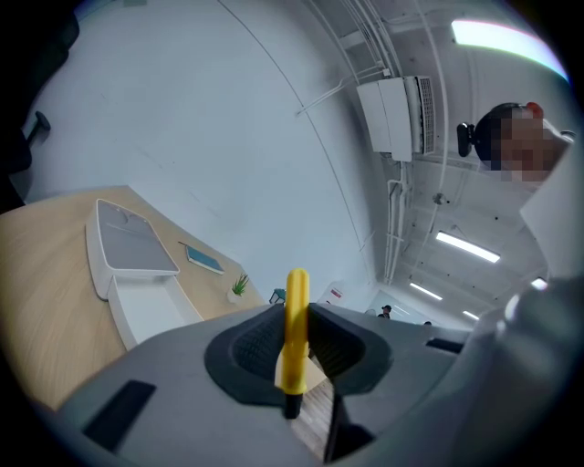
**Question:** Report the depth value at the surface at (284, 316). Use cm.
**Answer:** 10

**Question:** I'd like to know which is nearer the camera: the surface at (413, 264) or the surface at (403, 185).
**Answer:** surface at (403, 185)

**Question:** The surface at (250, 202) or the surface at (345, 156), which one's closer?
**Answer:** surface at (250, 202)

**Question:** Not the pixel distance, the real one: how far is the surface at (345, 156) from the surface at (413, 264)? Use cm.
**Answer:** 462

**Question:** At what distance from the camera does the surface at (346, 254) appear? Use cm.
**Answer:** 238

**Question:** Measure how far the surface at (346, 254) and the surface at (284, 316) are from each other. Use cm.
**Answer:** 249

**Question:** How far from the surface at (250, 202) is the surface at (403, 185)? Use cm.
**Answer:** 217

